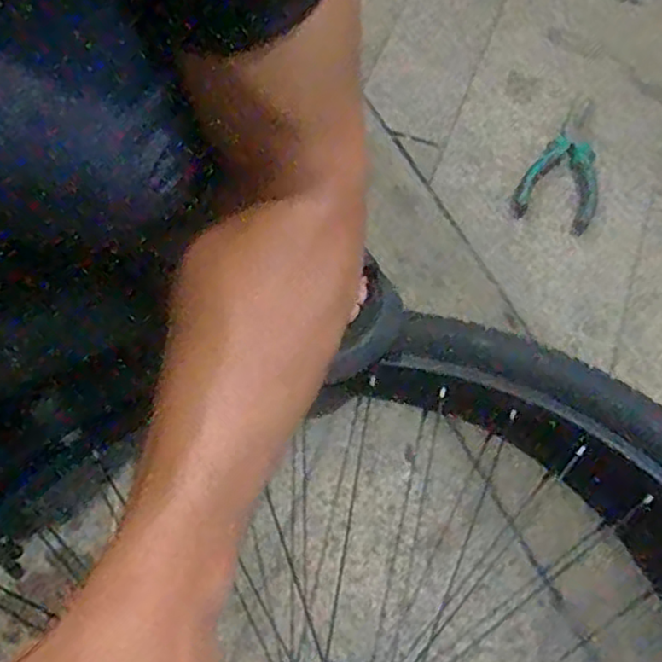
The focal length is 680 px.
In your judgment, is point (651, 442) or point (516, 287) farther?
point (516, 287)

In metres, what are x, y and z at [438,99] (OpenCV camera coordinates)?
(0.107, -0.232, 0.684)

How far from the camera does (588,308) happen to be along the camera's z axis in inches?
22.85

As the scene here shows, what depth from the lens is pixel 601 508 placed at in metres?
0.486

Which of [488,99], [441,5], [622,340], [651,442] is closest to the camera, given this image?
[651,442]

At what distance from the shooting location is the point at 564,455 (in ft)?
1.623

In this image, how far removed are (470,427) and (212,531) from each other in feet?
1.004

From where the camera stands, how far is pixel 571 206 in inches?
24.46

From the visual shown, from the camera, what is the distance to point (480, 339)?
1.733 feet

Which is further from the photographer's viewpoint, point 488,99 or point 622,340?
point 488,99

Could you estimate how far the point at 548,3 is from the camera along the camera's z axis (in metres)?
0.733

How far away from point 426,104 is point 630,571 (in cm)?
46.3

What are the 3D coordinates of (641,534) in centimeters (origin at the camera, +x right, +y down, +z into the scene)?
(21.7, 14.2, 46.7)

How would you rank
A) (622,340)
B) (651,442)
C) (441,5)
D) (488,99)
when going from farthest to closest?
(441,5) > (488,99) > (622,340) > (651,442)

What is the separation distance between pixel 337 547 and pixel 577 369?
22.4 cm

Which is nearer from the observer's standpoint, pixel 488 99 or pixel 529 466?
pixel 529 466

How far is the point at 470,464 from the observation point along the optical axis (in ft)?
1.720

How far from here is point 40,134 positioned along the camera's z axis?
16.36 inches

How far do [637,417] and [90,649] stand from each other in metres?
0.396

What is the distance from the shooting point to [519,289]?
0.590 metres

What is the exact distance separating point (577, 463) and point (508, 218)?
0.239 m

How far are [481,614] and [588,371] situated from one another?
195 mm

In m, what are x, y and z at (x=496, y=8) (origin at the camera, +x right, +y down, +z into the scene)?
(0.180, -0.349, 0.740)
